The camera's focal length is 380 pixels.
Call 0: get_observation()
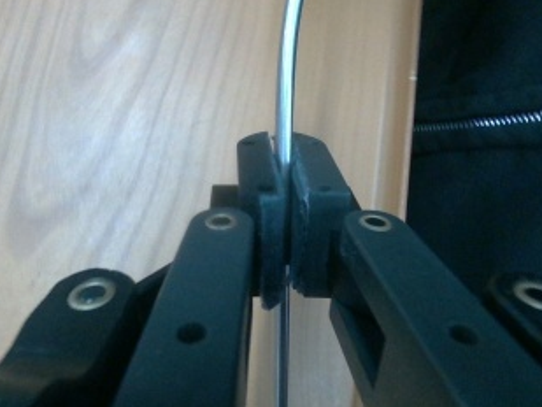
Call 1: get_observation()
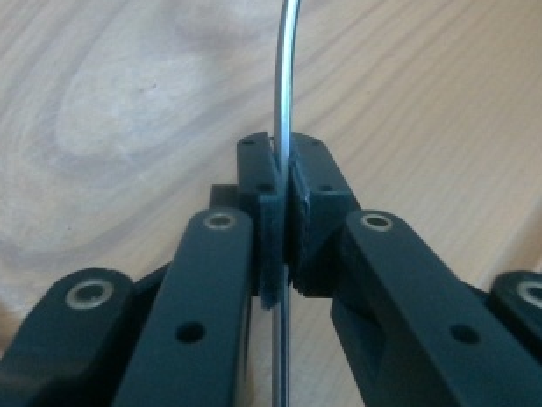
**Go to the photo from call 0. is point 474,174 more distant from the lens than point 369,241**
Yes

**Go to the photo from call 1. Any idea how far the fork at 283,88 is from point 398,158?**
0.058 m

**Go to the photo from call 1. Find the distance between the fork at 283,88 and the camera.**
0.102 m

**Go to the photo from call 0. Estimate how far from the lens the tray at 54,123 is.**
0.151 m

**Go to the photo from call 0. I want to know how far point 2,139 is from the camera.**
0.147 m

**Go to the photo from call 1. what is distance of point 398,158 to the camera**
0.138 m

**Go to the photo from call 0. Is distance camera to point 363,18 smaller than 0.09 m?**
No

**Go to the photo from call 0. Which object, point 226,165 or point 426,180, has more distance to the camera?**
Point 426,180

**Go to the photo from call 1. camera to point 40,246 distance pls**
0.102 m

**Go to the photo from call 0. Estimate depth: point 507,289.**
0.064 m

